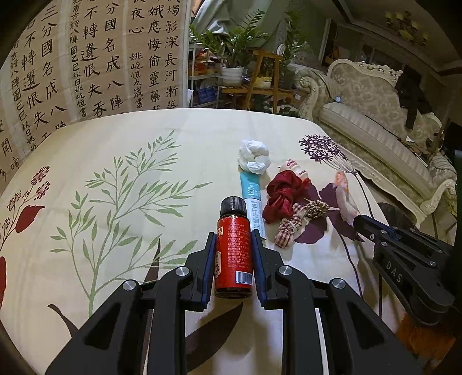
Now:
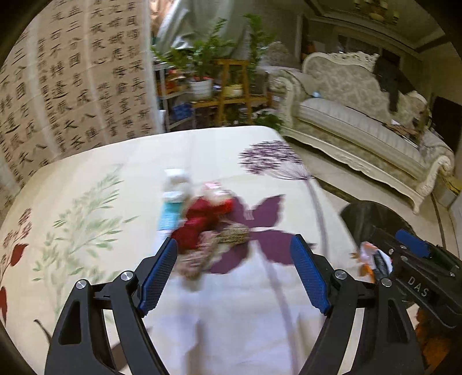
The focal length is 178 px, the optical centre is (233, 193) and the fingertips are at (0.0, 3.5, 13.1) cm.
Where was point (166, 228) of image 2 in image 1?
[253, 197]
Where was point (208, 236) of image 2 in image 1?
[296, 208]
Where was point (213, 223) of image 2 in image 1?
[296, 198]
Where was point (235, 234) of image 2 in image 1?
[320, 209]
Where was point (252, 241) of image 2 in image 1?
[327, 217]
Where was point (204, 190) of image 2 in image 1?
[287, 166]
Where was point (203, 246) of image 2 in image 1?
[294, 216]
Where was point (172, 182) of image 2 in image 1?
[253, 153]
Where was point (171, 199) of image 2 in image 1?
[255, 169]
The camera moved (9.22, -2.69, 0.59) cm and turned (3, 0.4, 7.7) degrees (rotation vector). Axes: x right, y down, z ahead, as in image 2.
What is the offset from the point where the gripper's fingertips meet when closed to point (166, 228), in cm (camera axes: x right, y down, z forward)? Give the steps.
Same point in image 1: (253, 197)
Lens distortion: small
Corrected for the turn = (253, 197) rotated by (-3, -0.4, -7.7) degrees = (253, 204)
Disparity in x = 253 - 166 = 87 px
Pixels from centre = 253 - 233 = 20 px
Depth = (focal length · move right - pixels from centre · move ahead) / disparity = (178 · 9.22 - 20 · 0.59) / 87 = (1641.16 - 11.8) / 87 = 1629.36 / 87 = 18.7 cm
Right of the camera ≈ -7.5 cm
Down from the camera ≈ 3.9 cm
Offset = (right, down, depth) - fingertips = (-7.5, 3.9, 18.7) - (0.0, 3.5, 13.1) = (-7.5, 0.4, 5.6) cm
Would closing now pinch that exact spot? no
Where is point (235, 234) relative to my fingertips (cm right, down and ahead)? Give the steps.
Same point in image 1: (320, 209)
Lens distortion: too large to triangulate
Depth ≈ 17.0 cm
Right of the camera = (x - centre x) · depth / focal length = (235 - 233) · 17.0 / 178 = 0.2 cm
Down from the camera = (y - centre y) · depth / focal length = (234 - 193) · 17.0 / 178 = 3.9 cm
Offset = (right, down, depth) - fingertips = (0.2, 3.9, 17.0) - (0.0, 3.5, 13.1) = (0.2, 0.4, 3.9) cm
Would closing now pinch that exact spot? no
